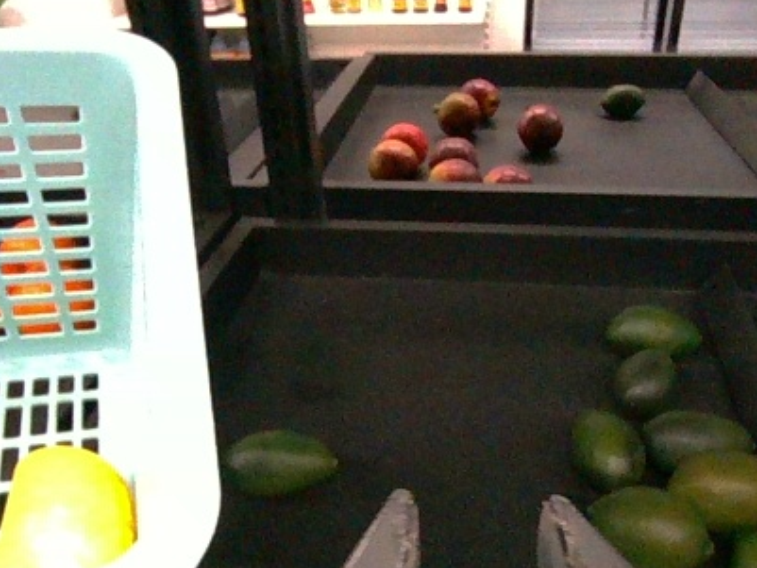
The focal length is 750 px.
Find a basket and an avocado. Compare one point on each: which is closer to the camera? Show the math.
Basket: pixel (4, 287), depth: about 40.5 cm
Avocado: pixel (680, 433), depth: about 63.6 cm
Compare the depths: 40.5 < 63.6
Answer: basket
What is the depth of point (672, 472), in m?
0.610
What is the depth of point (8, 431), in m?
0.414
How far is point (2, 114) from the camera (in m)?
0.360
